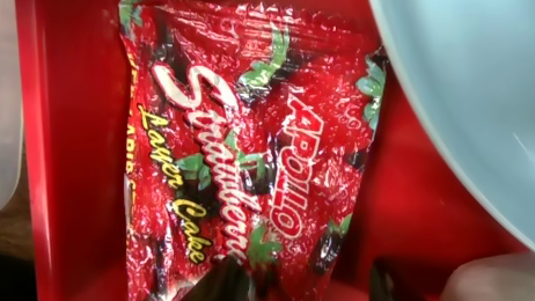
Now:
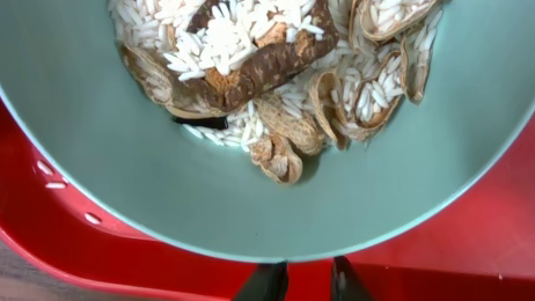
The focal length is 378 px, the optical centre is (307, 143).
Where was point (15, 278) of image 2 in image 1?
out of view
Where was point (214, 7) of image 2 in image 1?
out of view
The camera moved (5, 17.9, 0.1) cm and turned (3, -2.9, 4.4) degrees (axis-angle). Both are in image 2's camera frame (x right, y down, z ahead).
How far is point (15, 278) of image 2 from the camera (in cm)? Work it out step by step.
In image 1: out of view, so can't triangulate
Estimated depth ≈ 15.5 cm
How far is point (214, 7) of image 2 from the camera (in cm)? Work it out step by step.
In image 1: out of view, so can't triangulate
Estimated depth ≈ 10.0 cm
